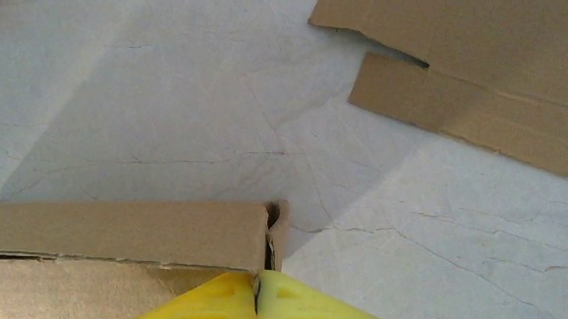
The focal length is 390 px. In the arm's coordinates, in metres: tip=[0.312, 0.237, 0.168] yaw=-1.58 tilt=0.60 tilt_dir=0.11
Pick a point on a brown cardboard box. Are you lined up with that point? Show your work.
Brown cardboard box: at (99, 278)
Where the gripper would land, going straight down: (274, 236)
Gap right in the image ~ -0.096 m
Gap up in the image ~ -0.020 m
Image right, in the arm's axes = (cos(yaw), sin(yaw)) = (cos(-1.58), sin(-1.58)) = (-0.009, -1.000)
Image up, in the arm's axes = (-sin(yaw), cos(yaw)) = (1.000, -0.009)
Move = gap right * image right + gap up * image up = -0.096 * (-0.009, -1.000) + (-0.020) * (1.000, -0.009) = (-0.019, 0.096) m
Target = tip + move = (0.312, 0.237) + (-0.019, 0.096) = (0.293, 0.333) m
Length of the move = sqrt((-0.019)**2 + 0.096**2) = 0.098 m
Lined up (within 0.02 m)? 0.098 >= 0.02, so no
